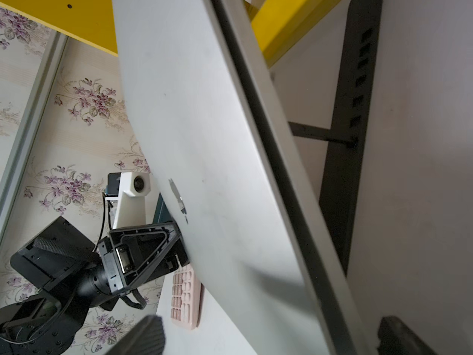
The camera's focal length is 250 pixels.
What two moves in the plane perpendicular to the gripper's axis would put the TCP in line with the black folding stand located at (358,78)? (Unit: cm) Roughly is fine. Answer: right 6 / up 7
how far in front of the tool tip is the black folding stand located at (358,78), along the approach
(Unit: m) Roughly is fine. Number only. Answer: 0.11
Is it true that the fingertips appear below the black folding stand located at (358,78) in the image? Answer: yes
